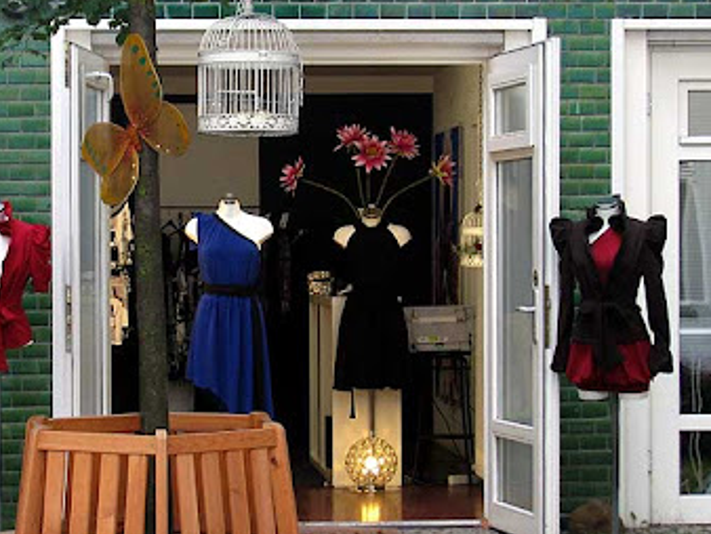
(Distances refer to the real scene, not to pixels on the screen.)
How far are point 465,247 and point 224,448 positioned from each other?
5.54 metres

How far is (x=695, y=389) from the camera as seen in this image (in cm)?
870

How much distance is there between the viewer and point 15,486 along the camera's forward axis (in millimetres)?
8236

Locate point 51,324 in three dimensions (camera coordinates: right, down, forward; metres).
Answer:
(-1.29, 0.24, 8.18)

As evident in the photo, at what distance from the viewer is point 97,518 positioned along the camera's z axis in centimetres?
512

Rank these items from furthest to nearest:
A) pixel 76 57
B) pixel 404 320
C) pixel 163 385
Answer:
pixel 404 320 → pixel 76 57 → pixel 163 385

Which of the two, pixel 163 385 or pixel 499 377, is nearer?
pixel 163 385

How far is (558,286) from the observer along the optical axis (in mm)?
8082

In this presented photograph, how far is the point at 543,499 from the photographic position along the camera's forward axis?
809 centimetres

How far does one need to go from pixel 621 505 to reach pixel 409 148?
2602 mm

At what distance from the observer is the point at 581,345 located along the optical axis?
25.6 feet

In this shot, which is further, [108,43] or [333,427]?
[333,427]

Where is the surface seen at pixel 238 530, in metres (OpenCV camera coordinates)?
(-0.32, 0.72, 5.25)

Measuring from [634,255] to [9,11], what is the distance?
10.5 ft

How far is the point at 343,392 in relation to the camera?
33.5 ft

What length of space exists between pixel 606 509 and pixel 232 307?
217 cm

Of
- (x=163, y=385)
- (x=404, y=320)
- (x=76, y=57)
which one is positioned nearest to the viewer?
(x=163, y=385)

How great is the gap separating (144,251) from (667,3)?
149 inches

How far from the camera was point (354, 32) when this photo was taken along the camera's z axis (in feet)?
27.5

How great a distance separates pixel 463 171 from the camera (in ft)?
36.5

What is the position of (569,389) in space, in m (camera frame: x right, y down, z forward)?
(0.92, 0.53, 8.41)

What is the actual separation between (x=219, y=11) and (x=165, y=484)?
11.8 ft
